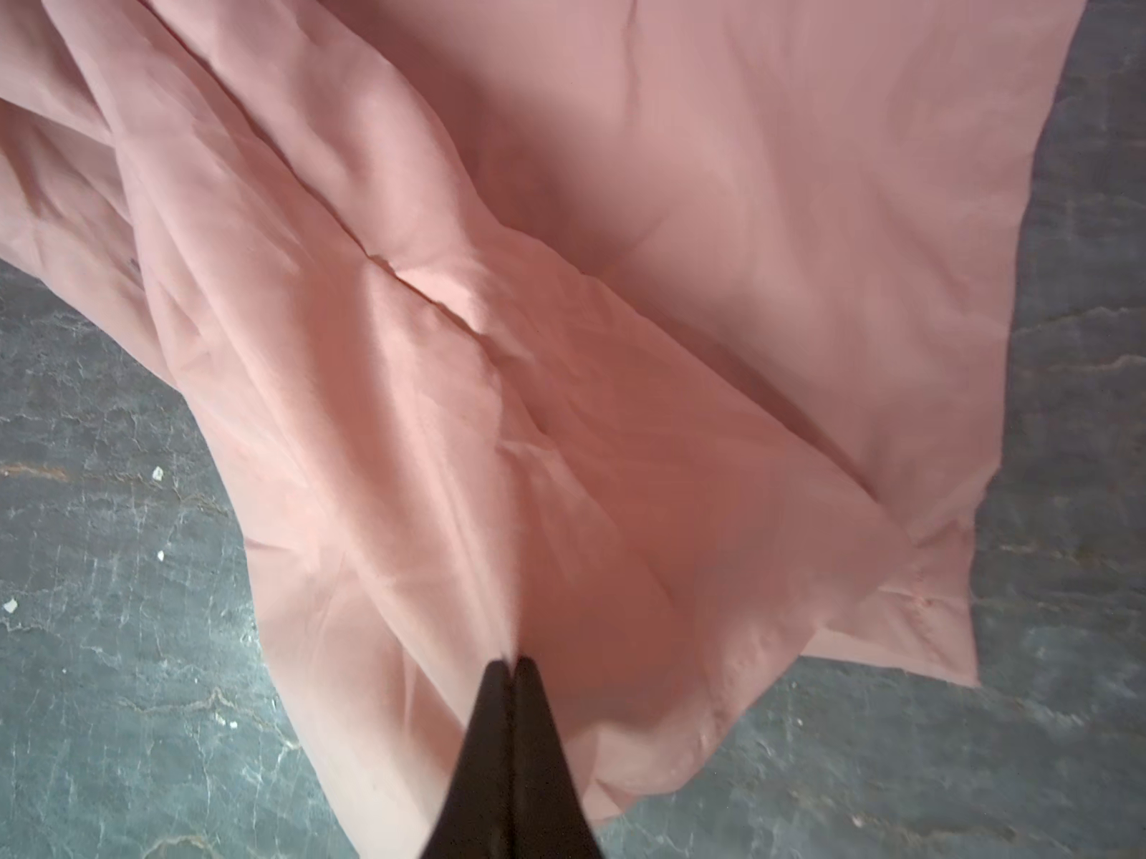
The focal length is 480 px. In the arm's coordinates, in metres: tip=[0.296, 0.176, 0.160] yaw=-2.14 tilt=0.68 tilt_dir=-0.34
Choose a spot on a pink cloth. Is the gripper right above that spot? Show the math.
Pink cloth: pixel (374, 210)
Spot straight below the gripper: (551, 586)
Offset right in the image ≈ -0.046 m
Offset up in the image ≈ 0.124 m
Image right, in the arm's axes = (cos(yaw), sin(yaw)) = (cos(-2.14), sin(-2.14)) = (-0.539, -0.842)
Image up, in the arm's axes = (-sin(yaw), cos(yaw)) = (0.842, -0.539)
Move = offset right * image right + offset up * image up = -0.046 * (-0.539, -0.842) + 0.124 * (0.842, -0.539) = (0.129, -0.028) m
Goal = tip + move = (0.296, 0.176) + (0.129, -0.028) = (0.425, 0.148) m
Length of the move = sqrt(0.129^2 + (-0.028)^2) = 0.132 m
Lined up (within 0.02 m)? 0.132 >= 0.02, so no
